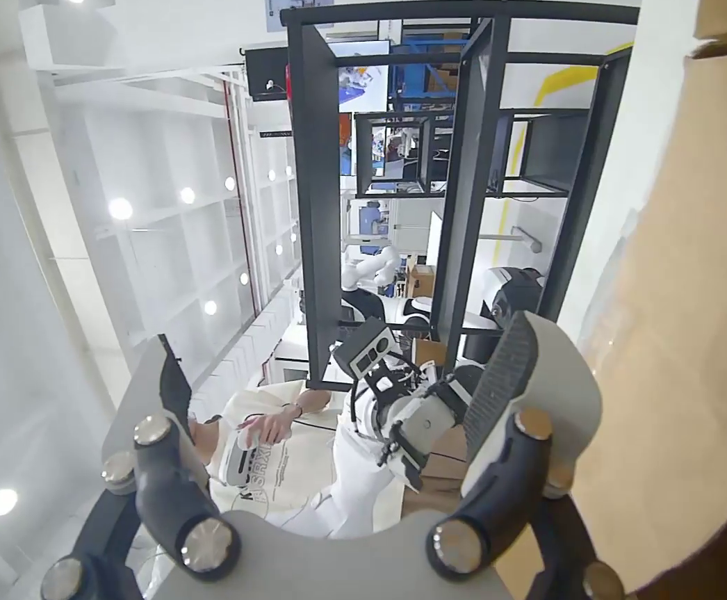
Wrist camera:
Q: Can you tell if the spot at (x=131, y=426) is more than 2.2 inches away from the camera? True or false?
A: true
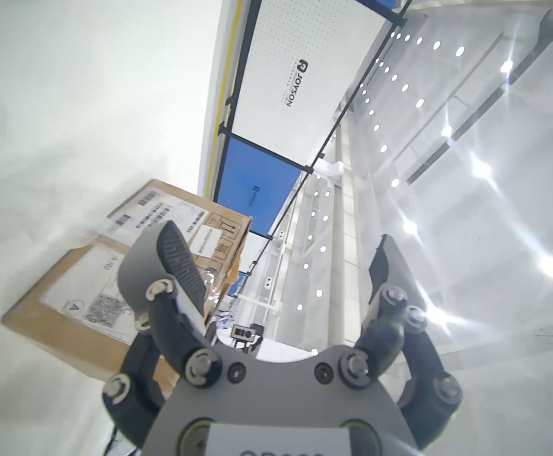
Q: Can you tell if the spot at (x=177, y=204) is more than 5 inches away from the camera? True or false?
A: true
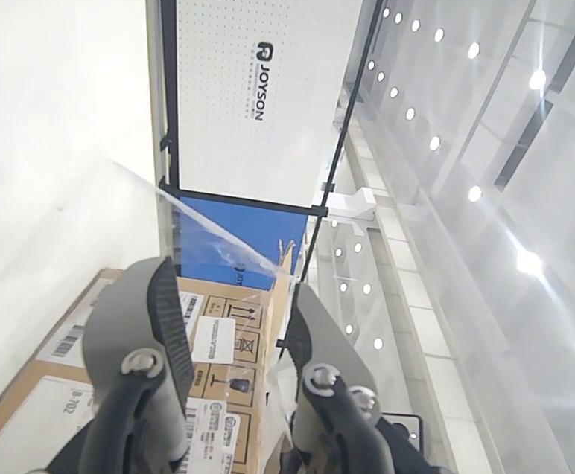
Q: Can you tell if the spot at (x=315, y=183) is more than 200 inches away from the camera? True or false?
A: false
